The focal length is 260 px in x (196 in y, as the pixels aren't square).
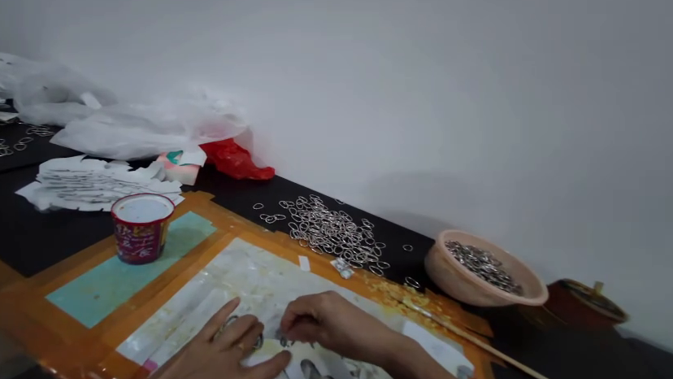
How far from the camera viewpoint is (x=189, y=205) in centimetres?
47.7

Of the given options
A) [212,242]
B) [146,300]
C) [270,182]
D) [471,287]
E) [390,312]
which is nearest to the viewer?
[146,300]

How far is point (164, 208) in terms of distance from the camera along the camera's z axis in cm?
29.6

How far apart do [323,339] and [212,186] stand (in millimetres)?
427

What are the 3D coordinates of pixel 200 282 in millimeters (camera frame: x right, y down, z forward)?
(-196, 183, 352)

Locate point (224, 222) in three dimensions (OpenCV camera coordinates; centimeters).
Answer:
(-21.7, 8.7, 47.4)

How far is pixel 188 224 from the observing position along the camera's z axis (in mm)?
432

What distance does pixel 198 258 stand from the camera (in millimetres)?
383

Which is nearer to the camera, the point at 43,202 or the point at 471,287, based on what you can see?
the point at 43,202

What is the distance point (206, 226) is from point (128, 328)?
0.22 m

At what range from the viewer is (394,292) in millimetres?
511

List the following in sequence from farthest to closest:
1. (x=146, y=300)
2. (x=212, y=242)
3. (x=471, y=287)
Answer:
(x=471, y=287) → (x=212, y=242) → (x=146, y=300)

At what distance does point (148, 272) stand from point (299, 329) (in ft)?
0.75

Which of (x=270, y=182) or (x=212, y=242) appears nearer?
(x=212, y=242)

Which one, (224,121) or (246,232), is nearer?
(246,232)

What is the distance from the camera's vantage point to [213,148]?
57.9 centimetres

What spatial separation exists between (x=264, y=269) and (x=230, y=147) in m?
0.39

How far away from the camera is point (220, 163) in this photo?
58.4cm

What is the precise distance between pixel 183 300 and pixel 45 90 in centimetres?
80.0

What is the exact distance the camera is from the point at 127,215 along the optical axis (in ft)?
0.87

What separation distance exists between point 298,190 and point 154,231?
43.8cm

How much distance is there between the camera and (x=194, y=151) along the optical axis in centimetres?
52.9

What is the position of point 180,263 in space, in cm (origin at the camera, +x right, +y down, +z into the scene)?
(-23.8, 15.5, 36.4)
